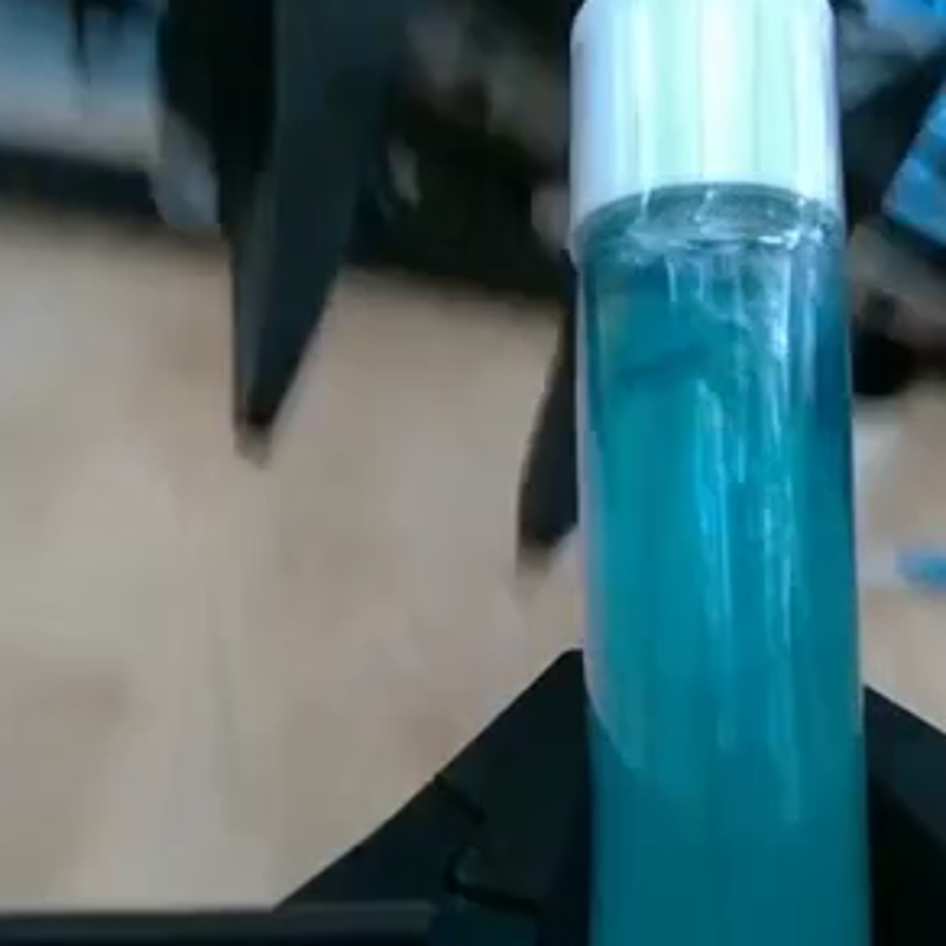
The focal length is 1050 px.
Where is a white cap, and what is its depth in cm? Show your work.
Location: (704, 59)
Opposite edges: (573, 102), (835, 93)
Size in pixels = √((835 - 573)² + (102 - 93)²) = 262 px
Real size ≈ 2.3 cm
Depth = focal length · real size / size in pixels = 1050 · 2.3 / 262 = 9.2 cm
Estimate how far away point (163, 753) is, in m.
0.287
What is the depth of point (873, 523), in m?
0.471
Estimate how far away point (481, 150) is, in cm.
17.7
